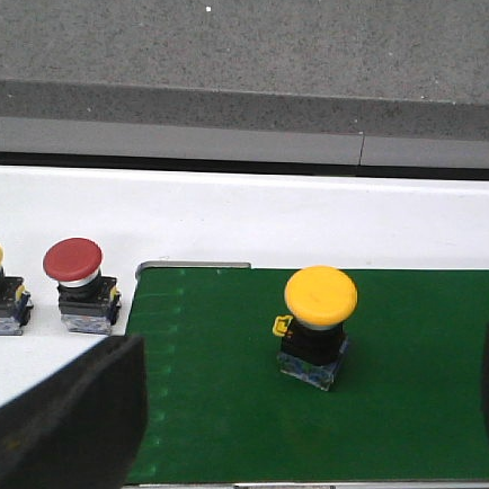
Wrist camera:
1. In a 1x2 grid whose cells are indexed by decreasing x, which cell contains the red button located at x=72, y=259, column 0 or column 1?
column 1
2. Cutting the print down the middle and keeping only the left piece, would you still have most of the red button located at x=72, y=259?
yes
